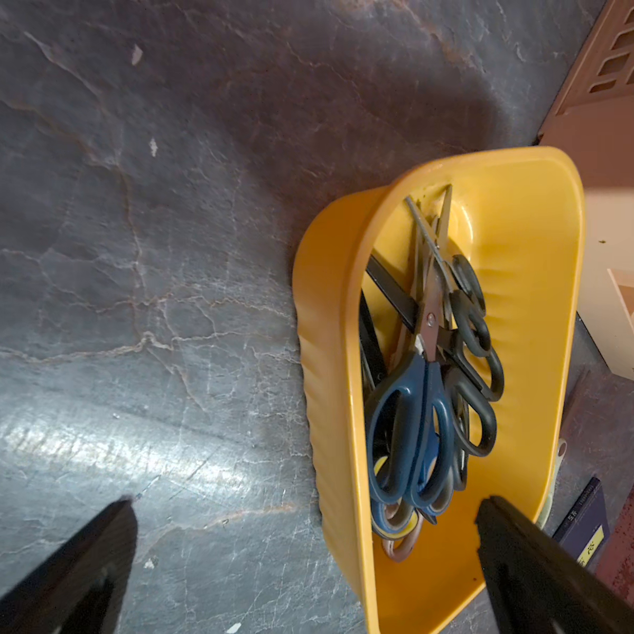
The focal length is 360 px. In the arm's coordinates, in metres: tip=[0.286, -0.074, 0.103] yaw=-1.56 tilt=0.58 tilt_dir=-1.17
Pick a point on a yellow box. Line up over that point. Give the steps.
Yellow box: at (519, 203)
Where the gripper would land: (207, 381)
Gap right in the picture: about 0.171 m
Gap up in the picture: about 0.078 m
Picture right, in the arm's axes = (cos(yaw), sin(yaw)) = (cos(-1.56), sin(-1.56)) = (0.011, -1.000)
Picture up, in the arm's axes = (-sin(yaw), cos(yaw)) = (1.000, 0.011)
Move = gap right * picture right + gap up * picture up = 0.171 * (0.011, -1.000) + 0.078 * (1.000, 0.011) = (0.080, -0.170) m
New position = tip + move = (0.286, -0.074) + (0.080, -0.170) = (0.366, -0.244) m
Length of the move = sqrt(0.080^2 + (-0.170)^2) = 0.188 m
Already lined up (within 0.02 m)? 0.188 >= 0.02, so no
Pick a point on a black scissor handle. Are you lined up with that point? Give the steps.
Black scissor handle: at (459, 386)
Where the gripper would land: (207, 381)
Gap right in the picture: about 0.139 m
Gap up in the picture: about -0.020 m
Picture right, in the arm's axes = (cos(yaw), sin(yaw)) = (cos(-1.56), sin(-1.56)) = (0.011, -1.000)
Picture up, in the arm's axes = (-sin(yaw), cos(yaw)) = (1.000, 0.011)
Move = gap right * picture right + gap up * picture up = 0.139 * (0.011, -1.000) + (-0.020) * (1.000, 0.011) = (-0.018, -0.139) m
New position = tip + move = (0.286, -0.074) + (-0.018, -0.139) = (0.268, -0.213) m
Length of the move = sqrt((-0.018)^2 + (-0.139)^2) = 0.140 m
Lined up (within 0.02 m)? 0.140 >= 0.02, so no
